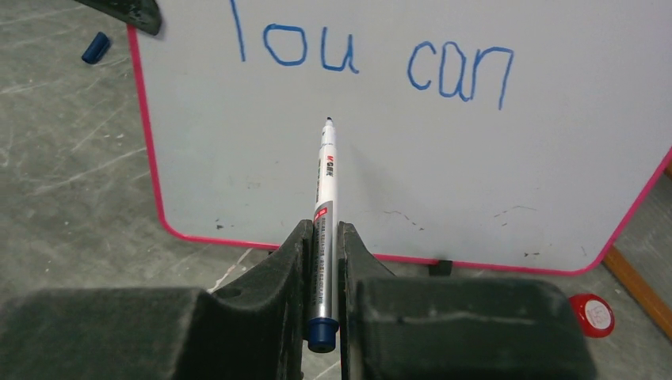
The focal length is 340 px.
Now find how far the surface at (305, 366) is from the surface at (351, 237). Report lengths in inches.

9 in

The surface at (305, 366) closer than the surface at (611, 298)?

yes

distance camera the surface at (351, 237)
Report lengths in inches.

5 in

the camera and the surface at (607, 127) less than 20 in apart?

yes

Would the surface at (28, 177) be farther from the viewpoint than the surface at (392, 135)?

yes

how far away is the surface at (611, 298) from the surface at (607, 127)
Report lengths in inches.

9 in

